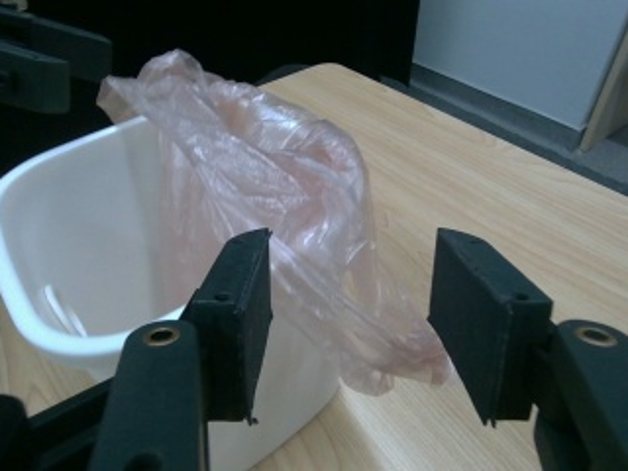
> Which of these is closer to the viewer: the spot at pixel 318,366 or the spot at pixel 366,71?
the spot at pixel 318,366
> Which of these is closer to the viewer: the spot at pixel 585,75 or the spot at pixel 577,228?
the spot at pixel 577,228
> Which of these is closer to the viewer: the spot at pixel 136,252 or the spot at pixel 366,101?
the spot at pixel 136,252
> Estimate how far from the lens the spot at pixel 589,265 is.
32.3cm
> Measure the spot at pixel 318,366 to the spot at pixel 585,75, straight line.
147.1cm
